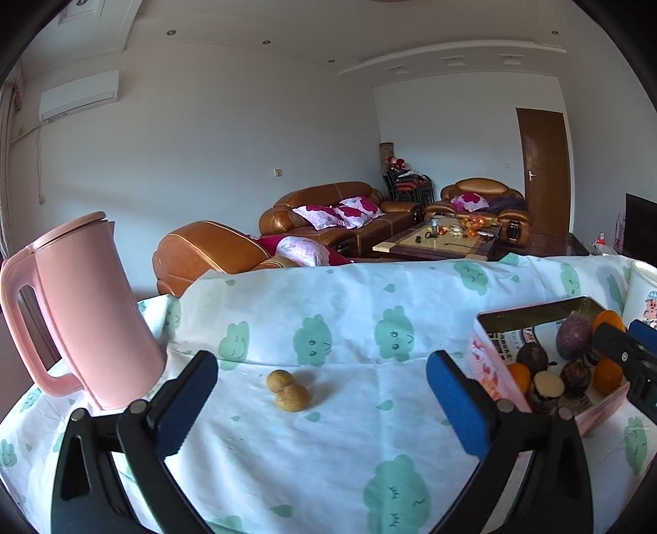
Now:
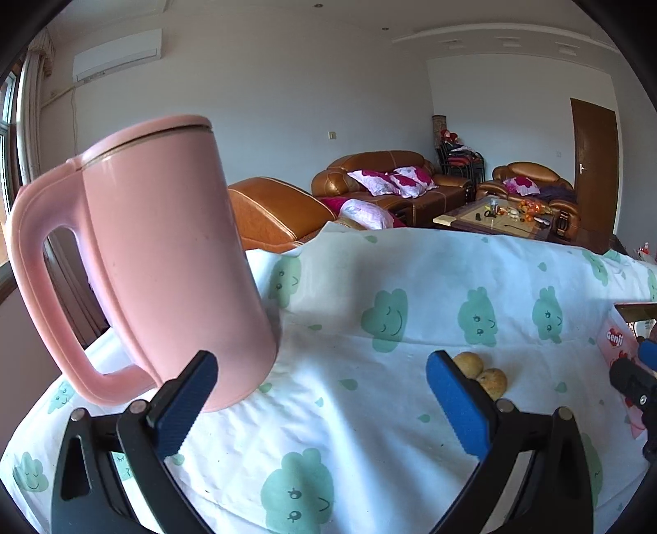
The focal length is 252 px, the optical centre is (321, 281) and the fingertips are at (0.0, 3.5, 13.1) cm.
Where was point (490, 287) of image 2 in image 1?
[327, 314]
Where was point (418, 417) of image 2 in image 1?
[231, 417]
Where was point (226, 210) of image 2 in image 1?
[120, 277]
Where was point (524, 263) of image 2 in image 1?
[367, 287]
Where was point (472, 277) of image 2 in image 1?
[310, 307]
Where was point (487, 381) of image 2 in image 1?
[282, 393]
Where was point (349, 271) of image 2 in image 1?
[212, 309]
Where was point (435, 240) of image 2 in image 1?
[284, 278]
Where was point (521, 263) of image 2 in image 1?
[363, 288]
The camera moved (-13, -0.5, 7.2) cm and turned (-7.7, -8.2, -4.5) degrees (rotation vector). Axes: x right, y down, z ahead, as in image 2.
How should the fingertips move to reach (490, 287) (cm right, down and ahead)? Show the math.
In image 1: (327, 314)
Lens distortion: too large to triangulate
Depth by eye ≈ 22.3 cm
Right of the camera ≈ 17.9 cm
Down from the camera ≈ 0.7 cm
From the fingertips = (right, down, depth) - fingertips = (17.9, 0.7, 22.3) - (0.0, 3.5, 13.1) = (17.9, -2.8, 9.2) cm
If I closed now, would that point be between the fingertips? no
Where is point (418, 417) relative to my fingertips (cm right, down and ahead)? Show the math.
In image 1: (231, 417)
Lens distortion: too large to triangulate
Depth by eye ≈ 14.9 cm
Right of the camera ≈ 6.9 cm
Down from the camera ≈ 9.6 cm
From the fingertips = (right, down, depth) - fingertips = (6.9, 9.6, 14.9) - (0.0, 3.5, 13.1) = (6.9, 6.1, 1.8) cm
If I closed now, would that point be between the fingertips? no
